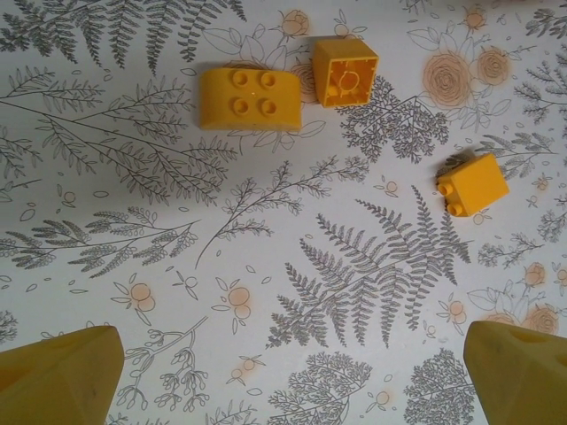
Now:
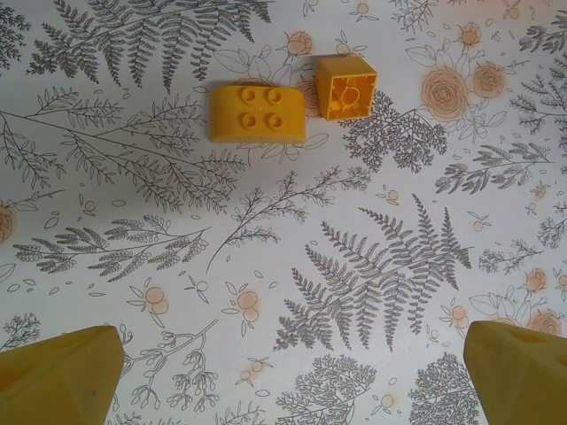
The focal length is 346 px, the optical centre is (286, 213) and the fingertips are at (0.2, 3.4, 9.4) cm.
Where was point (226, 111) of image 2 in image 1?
[216, 95]
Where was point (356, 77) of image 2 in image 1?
[356, 61]
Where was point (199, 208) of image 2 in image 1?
[188, 200]
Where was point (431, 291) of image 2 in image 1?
[429, 286]
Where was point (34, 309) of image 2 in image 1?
[11, 307]
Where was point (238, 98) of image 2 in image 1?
[229, 82]
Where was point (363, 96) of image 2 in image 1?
[363, 82]
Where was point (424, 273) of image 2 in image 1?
[422, 267]
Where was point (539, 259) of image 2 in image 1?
[538, 253]
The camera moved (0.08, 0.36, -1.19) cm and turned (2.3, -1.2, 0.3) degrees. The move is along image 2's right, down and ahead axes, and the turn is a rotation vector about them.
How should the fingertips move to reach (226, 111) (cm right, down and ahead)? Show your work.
Match in image 1: (216, 95)
Lens distortion: small
With the camera's turn undone = (216, 95) rotated by (-2.3, 1.2, -0.3) degrees = (224, 111)
Shift in x = 224 − 226 = -2 px, too small to triangulate
Depth ≈ 21.3 cm
Right of the camera = (x − centre x) × depth / focal length = (226 − 286) × 21.3 / 346 = -3.7 cm
Down from the camera = (y − centre y) × depth / focal length = (111 − 213) × 21.3 / 346 = -6.3 cm
From the fingertips = (right, down, depth) − fingertips = (-3.7, -6.3, 21.3) − (0.2, 3.4, 9.4) = (-3.9, -9.7, 11.9) cm
Between the fingers? no
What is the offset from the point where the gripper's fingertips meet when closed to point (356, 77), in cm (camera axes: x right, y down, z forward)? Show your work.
Match in image 1: (356, 61)
Lens distortion: small
With the camera's turn undone = (356, 61) rotated by (-2.3, 1.2, -0.3) degrees = (362, 76)
Shift in x = 362 − 356 = 6 px, too small to triangulate
Depth ≈ 22.2 cm
Right of the camera = (x − centre x) × depth / focal length = (356 − 286) × 22.2 / 346 = 4.5 cm
Down from the camera = (y − centre y) × depth / focal length = (77 − 213) × 22.2 / 346 = -8.7 cm
From the fingertips = (right, down, depth) − fingertips = (4.5, -8.7, 22.2) − (0.2, 3.4, 9.4) = (4.3, -12.1, 12.8) cm
Between the fingers? no
